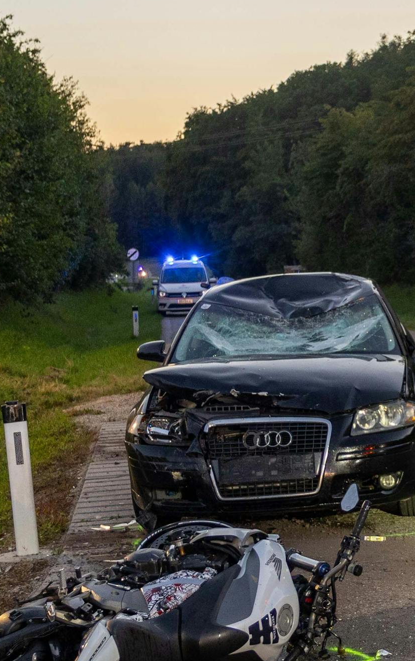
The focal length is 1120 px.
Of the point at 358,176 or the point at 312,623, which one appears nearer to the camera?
the point at 312,623

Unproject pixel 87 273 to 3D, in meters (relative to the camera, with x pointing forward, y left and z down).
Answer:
(55.29, 5.92, -2.79)

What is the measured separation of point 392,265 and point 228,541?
179 ft

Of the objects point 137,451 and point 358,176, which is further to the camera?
point 358,176

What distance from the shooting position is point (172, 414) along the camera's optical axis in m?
6.57

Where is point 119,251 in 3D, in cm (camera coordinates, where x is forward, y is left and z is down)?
(5837, 459, -411)

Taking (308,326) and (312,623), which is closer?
(312,623)

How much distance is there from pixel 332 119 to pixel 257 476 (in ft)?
217

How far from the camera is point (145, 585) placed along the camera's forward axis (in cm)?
466

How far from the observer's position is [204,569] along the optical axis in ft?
15.9

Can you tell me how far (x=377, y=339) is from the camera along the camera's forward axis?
24.6ft

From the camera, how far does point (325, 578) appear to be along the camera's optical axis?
15.7 ft

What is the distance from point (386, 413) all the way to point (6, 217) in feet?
77.2

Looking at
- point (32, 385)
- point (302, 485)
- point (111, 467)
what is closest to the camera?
point (302, 485)

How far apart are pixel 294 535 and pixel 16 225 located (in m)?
24.4

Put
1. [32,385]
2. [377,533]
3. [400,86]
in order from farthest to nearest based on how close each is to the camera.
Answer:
[400,86]
[32,385]
[377,533]

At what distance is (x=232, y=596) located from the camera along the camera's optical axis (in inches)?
173

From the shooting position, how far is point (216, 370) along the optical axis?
22.1ft

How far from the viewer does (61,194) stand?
3665 cm

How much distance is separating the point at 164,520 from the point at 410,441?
4.81ft

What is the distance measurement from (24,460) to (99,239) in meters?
47.7

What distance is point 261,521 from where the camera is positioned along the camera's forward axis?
6889 millimetres

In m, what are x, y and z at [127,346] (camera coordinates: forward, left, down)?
(27.94, 1.99, 0.39)
